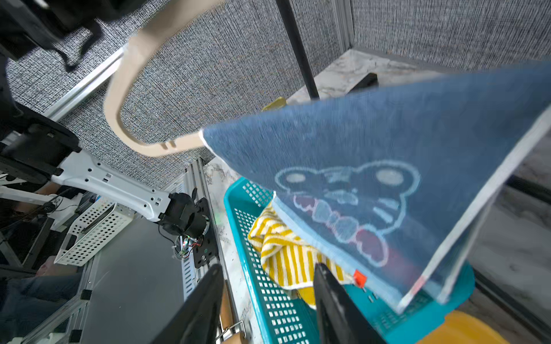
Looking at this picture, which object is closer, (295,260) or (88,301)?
(295,260)

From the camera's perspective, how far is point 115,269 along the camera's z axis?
666 millimetres

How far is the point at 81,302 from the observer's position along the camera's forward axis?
630mm

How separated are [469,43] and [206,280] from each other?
0.682 m

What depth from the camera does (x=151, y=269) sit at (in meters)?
0.588

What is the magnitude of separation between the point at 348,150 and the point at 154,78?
0.651 m

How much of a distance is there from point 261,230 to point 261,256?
0.138 ft

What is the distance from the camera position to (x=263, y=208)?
19.98 inches

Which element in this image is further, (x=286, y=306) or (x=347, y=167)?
(x=286, y=306)

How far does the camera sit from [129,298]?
1.843ft

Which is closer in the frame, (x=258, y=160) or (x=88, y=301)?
(x=258, y=160)

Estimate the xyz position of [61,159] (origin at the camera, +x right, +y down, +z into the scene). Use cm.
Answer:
(-37.5, -1.2, 34.8)

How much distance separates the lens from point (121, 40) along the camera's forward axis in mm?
519

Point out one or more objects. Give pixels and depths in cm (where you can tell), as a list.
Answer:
- basket [277,316]: 30.0 cm
- blue towel [372,142]: 14.4 cm
- hanger [119,86]

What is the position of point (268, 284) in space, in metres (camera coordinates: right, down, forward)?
(0.000, 0.191, 0.336)

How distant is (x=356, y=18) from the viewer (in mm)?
671

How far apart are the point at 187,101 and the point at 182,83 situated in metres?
0.058

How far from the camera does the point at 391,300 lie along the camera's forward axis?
0.194 meters
